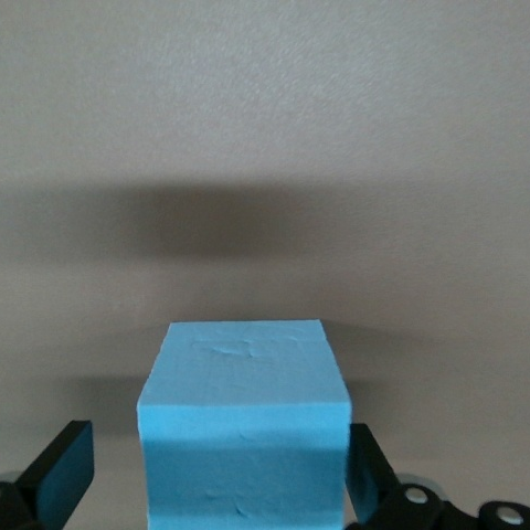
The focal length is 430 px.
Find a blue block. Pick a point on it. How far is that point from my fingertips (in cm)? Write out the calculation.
Where the fingertips would meet: at (220, 431), depth ≈ 16.4 cm
Blue block: at (245, 409), depth ≈ 11.2 cm
Forward = object depth − fingertip depth = 11.2 − 16.4 = -5.2 cm
Right of the fingertips ≈ 1.0 cm
Down from the fingertips ≈ -2.6 cm
Straight-line distance = √(forward² + right² + down²) = √((-5.2)² + 1.0² + (-2.6)²) = 5.9 cm
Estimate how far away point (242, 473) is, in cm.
11.7
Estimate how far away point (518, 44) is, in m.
0.138
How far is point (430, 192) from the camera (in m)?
0.152
